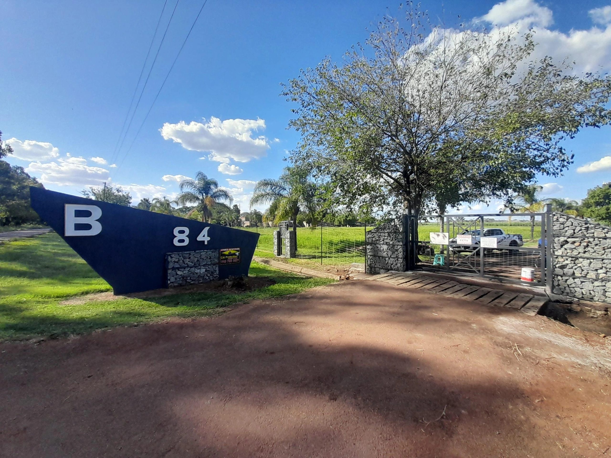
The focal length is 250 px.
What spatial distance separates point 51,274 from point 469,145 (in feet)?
52.7

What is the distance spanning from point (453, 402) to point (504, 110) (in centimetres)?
1089

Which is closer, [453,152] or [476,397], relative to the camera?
[476,397]

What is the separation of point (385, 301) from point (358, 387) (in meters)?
3.45

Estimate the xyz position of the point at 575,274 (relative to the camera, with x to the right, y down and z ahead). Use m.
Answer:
(6.68, 1.12, 6.23)

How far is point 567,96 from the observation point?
28.3ft

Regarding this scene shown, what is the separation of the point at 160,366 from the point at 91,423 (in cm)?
96

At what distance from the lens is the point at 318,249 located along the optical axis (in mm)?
17734

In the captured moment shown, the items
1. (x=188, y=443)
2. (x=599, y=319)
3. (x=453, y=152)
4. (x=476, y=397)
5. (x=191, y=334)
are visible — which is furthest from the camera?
(x=453, y=152)

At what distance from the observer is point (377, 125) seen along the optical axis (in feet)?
32.6

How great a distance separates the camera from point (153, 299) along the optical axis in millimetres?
6289

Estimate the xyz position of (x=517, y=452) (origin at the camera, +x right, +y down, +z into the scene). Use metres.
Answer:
(1.70, 1.79, 2.02)

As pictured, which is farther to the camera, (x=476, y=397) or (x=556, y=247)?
(x=556, y=247)

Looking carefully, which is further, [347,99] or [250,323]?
[347,99]

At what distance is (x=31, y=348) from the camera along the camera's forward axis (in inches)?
147

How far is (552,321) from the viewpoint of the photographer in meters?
4.88

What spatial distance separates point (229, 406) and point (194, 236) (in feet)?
20.0

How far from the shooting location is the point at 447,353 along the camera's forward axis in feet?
11.6

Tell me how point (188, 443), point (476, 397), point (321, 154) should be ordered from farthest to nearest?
1. point (321, 154)
2. point (476, 397)
3. point (188, 443)

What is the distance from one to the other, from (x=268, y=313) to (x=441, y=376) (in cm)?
328

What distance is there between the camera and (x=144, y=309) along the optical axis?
5578 mm

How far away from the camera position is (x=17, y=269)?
9.11 meters

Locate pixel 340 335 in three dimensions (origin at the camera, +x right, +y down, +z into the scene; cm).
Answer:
(57, 174, 409)
